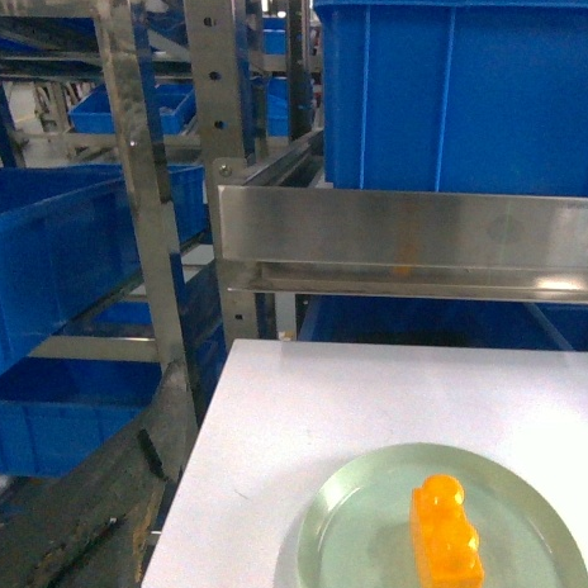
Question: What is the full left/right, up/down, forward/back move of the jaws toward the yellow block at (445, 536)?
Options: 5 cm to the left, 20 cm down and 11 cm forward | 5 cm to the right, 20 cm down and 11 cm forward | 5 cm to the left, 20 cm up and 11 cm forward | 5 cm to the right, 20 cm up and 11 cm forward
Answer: 5 cm to the right, 20 cm down and 11 cm forward

